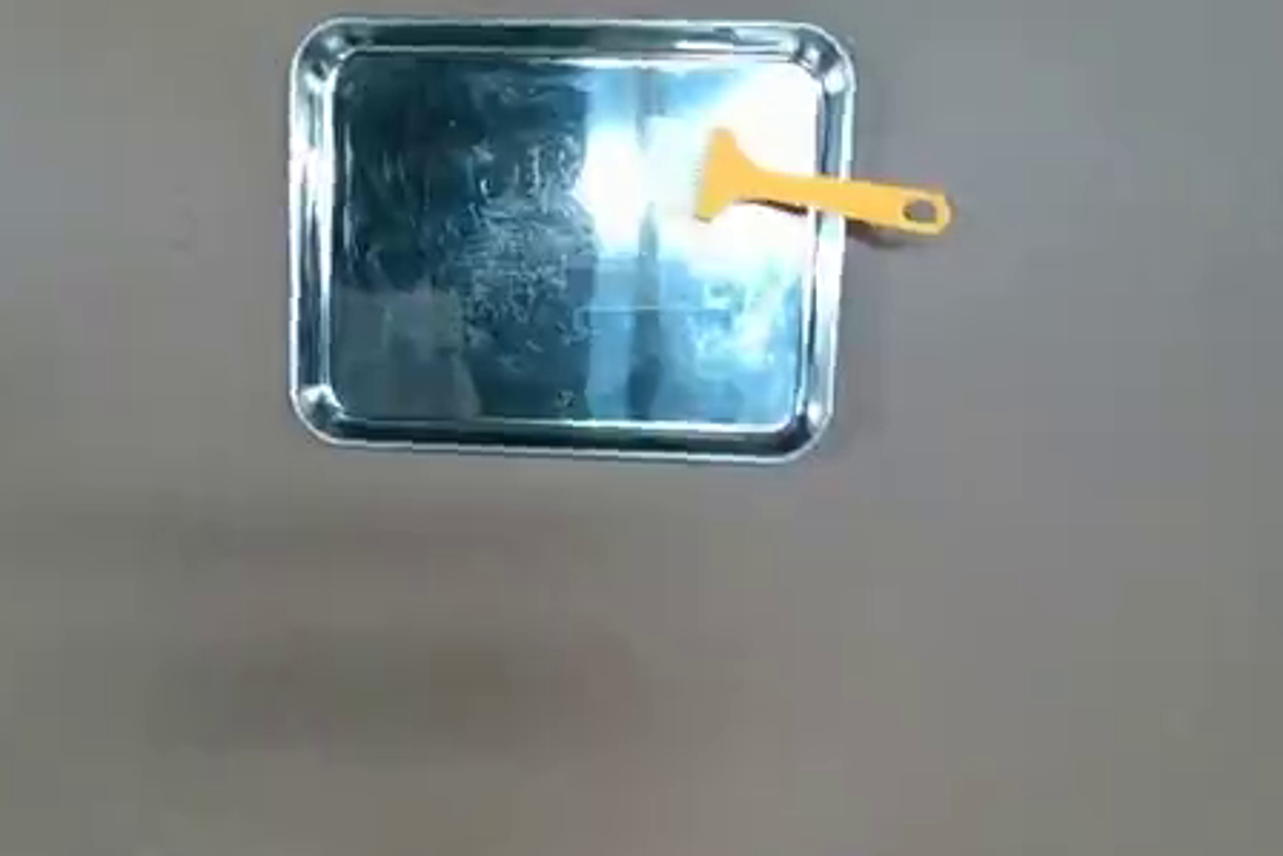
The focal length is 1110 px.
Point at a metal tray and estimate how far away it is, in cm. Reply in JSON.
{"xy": [508, 279], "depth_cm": 55.2}
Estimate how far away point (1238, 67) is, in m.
0.508
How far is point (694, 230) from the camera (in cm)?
54.0
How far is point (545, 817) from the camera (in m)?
0.593
